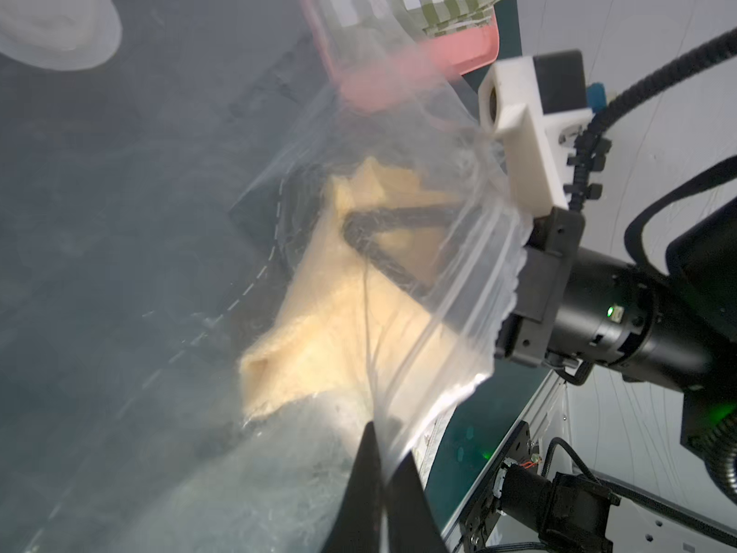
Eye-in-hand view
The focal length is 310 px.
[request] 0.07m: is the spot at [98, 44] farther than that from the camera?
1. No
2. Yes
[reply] 2.
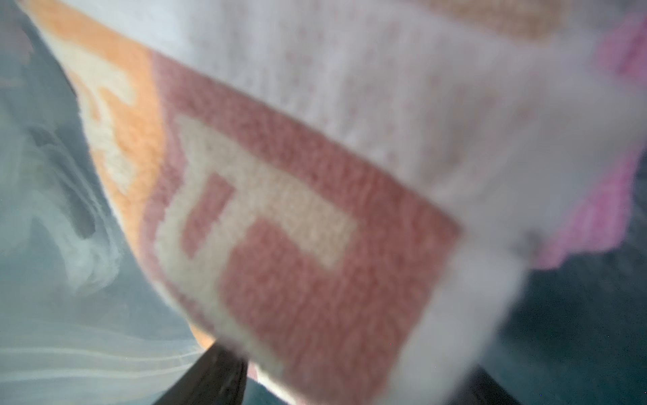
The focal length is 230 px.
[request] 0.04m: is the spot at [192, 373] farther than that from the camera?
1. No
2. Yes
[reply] 2.
